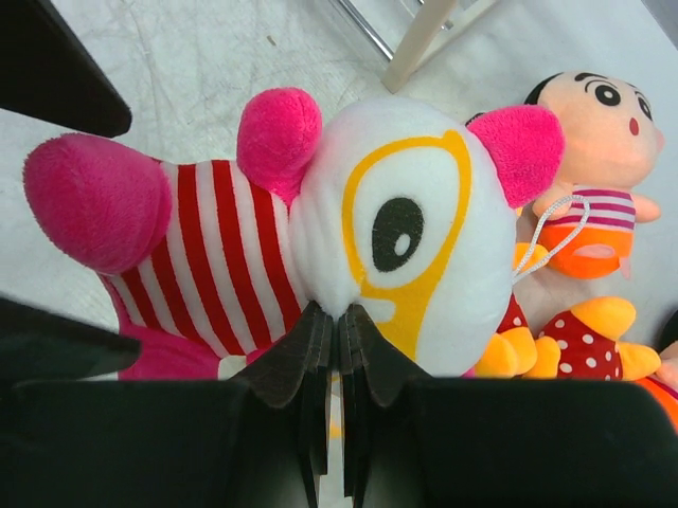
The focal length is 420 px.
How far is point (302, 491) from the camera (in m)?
0.073
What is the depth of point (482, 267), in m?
0.143
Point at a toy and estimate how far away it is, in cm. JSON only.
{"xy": [379, 211], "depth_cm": 12.9}
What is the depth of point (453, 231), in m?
0.135
